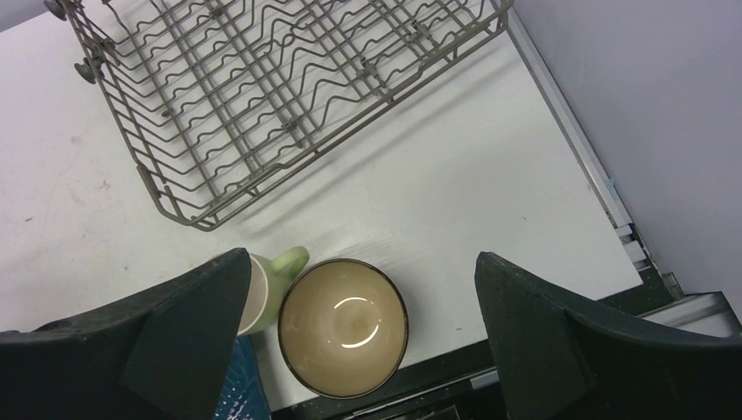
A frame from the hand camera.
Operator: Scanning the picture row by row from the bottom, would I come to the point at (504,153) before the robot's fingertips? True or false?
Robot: false
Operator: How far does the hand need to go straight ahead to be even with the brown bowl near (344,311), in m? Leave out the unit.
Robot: 0.101
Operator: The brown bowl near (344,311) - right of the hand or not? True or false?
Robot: false
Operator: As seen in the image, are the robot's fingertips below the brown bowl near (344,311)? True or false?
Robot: false
